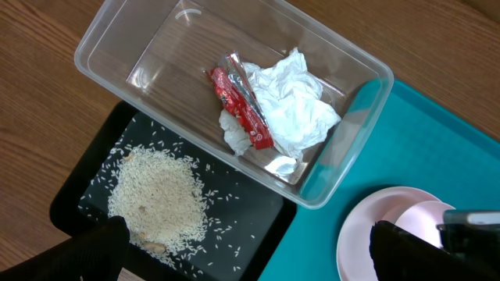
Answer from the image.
Operator: In gripper-forward terms, how far away is the white tissue near (x=301, y=117) from the tips? Report lengths in centimetres.
Robot: About 25.6 cm
Operator: up or down, gripper frame, gripper line to the red wrapper near (x=226, y=75), how far
Report lengths in centimetres.
Robot: Up: 0.6 cm
Operator: The gripper must shift which way to line up with the black tray near (x=262, y=211), left or right?
Robot: Right
Operator: Is the pink plate near (x=398, y=197) to the gripper's left or to its right?
Robot: Right
Operator: Is the red wrapper near (x=226, y=75) left or right of the robot hand?
Robot: Left
Operator: What's the sideways correction so the jaws line up with the white tissue near (x=301, y=117)? Report lengths in centimetres.
Robot: Right: 6.8 cm
Operator: please estimate depth for the pink plate near (x=398, y=197)
Report lengths in centimetres.
Robot: About 36.3 cm
Operator: Estimate depth: the red wrapper near (x=226, y=75). Report lengths in centimetres.
Robot: About 32.2 cm
